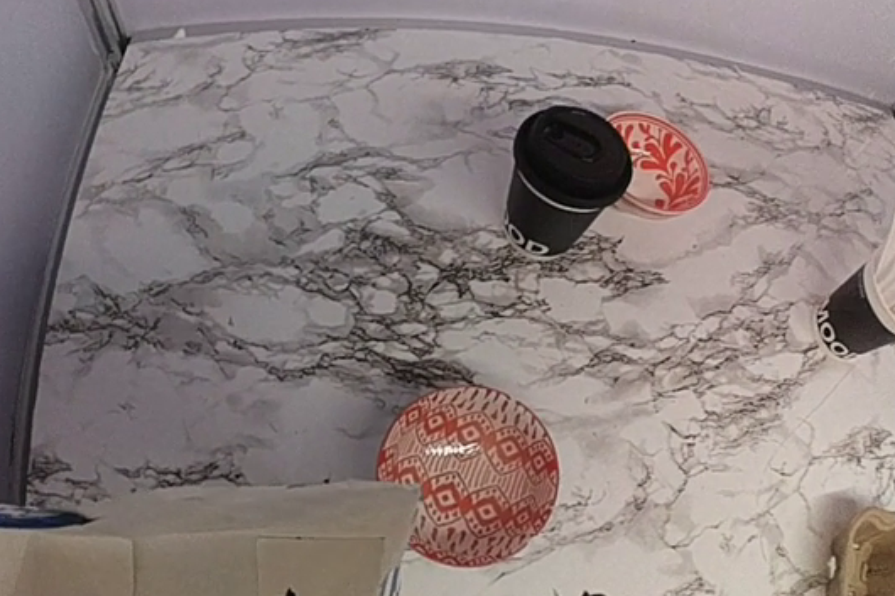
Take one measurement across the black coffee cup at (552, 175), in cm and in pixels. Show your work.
Real size ≈ 7.9 cm
Endpoints: (515, 138), (594, 217)
Size in pixels = √((594 - 515)² + (217 - 138)²) = 112 px
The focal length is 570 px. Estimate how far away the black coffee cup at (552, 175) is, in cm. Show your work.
Distance = focal length · real size / size in pixels = 570 · 7.9 / 112 = 40.2 cm
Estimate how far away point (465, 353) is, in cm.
44.2
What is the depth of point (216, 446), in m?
0.395
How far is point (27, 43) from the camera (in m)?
0.398
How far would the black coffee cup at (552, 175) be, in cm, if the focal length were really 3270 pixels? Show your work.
Distance = focal length · real size / size in pixels = 3270 · 7.9 / 112 = 230.7 cm
